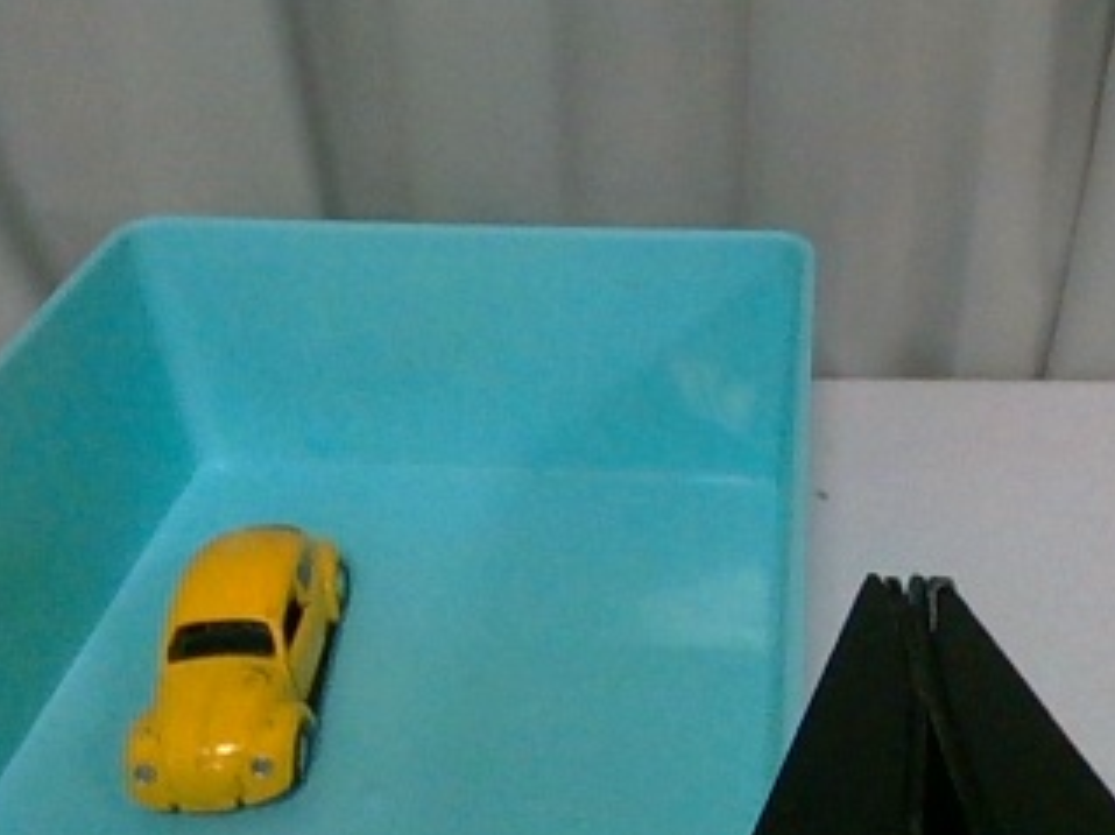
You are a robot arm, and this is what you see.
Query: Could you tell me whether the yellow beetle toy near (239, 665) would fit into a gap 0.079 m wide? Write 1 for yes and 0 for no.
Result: 1
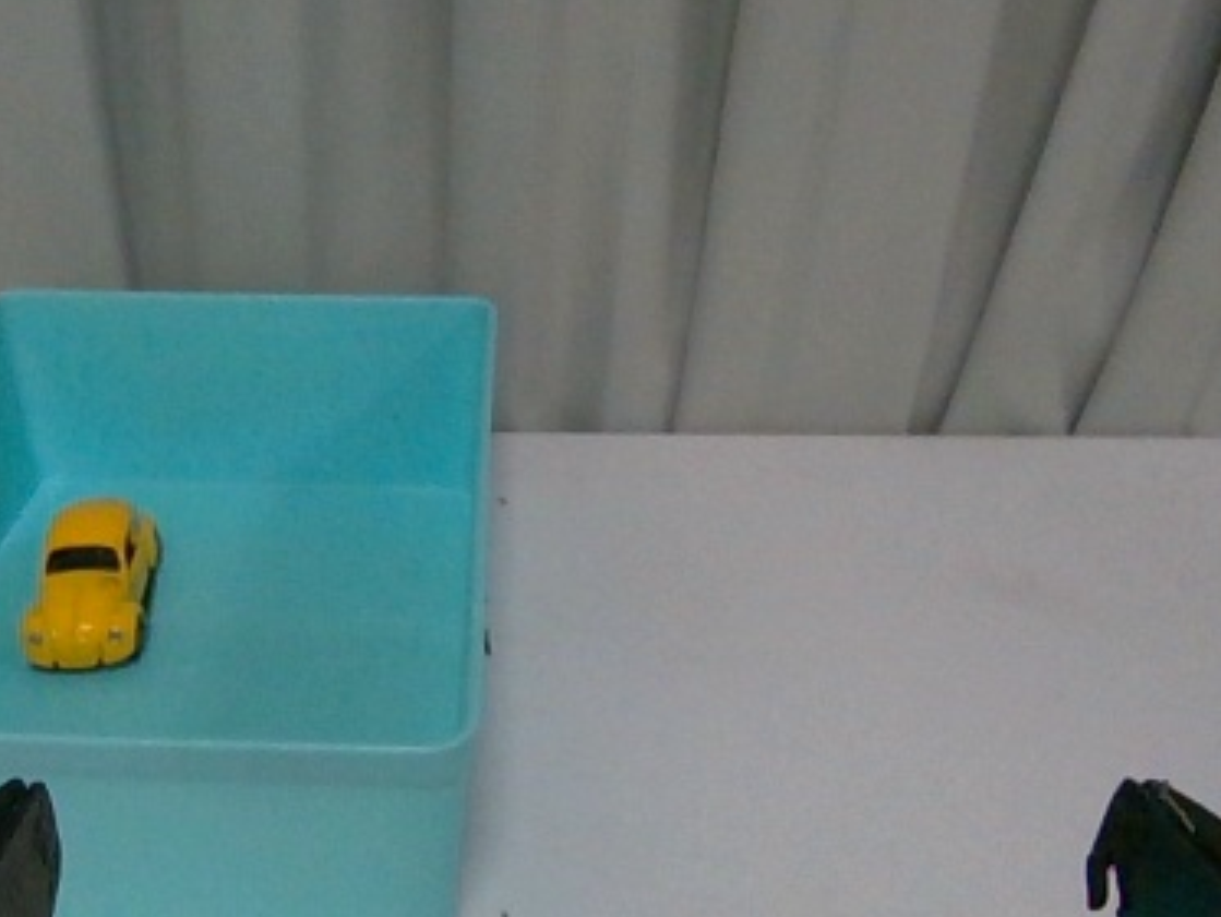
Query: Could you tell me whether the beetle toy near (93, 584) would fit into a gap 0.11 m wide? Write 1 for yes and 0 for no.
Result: 1
